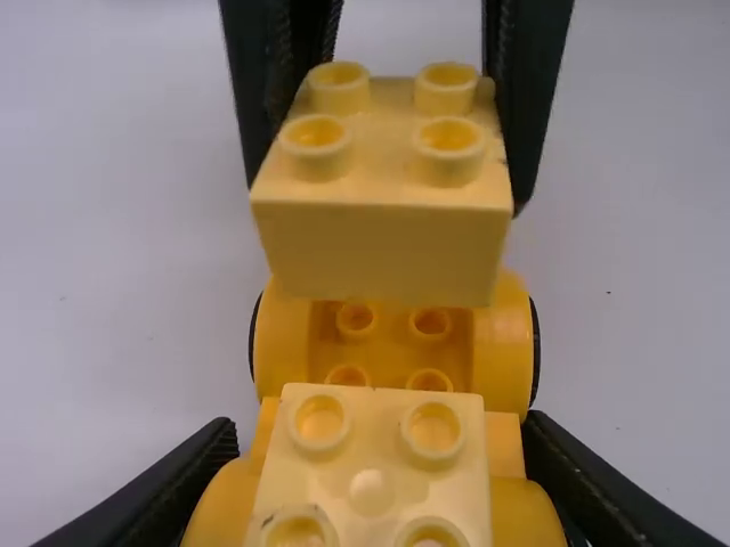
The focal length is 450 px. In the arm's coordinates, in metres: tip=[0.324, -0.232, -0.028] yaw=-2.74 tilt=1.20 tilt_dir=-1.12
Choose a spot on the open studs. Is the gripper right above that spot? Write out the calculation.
Open studs: pixel (394, 348)
Spot straight below the gripper: (377, 439)
Error right in the image ≈ 0.005 m
Error up in the image ≈ 0.011 m
Image right, in the arm's axes = (cos(yaw), sin(yaw)) = (cos(-2.74), sin(-2.74)) = (-0.920, -0.391)
Image up, in the arm's axes = (-sin(yaw), cos(yaw)) = (0.391, -0.920)
Move = error right × image right + error up × image up = 0.005 × (-0.920, -0.391) + 0.011 × (0.391, -0.920) = (0.000, -0.012) m
Target = tip + move = (0.324, -0.232) + (0.000, -0.012) = (0.324, -0.244) m
Distance to move = √(0.000² + (-0.012)²) = 0.012 m
Lined up (within 0.02 m)? 0.012 < 0.02, so yes
